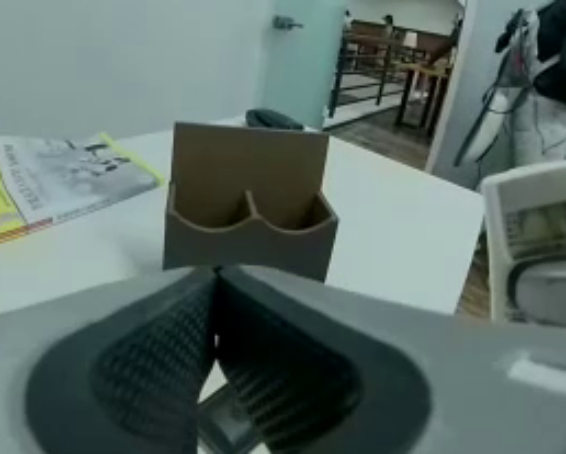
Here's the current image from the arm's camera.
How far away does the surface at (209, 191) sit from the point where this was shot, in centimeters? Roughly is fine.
About 32 centimeters from the camera.
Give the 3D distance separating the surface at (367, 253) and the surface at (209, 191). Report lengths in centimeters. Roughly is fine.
24 centimeters or so.
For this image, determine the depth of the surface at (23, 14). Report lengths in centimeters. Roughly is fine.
Roughly 71 centimeters from the viewpoint.
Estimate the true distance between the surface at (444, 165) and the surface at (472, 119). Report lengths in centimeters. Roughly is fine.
Around 37 centimeters.
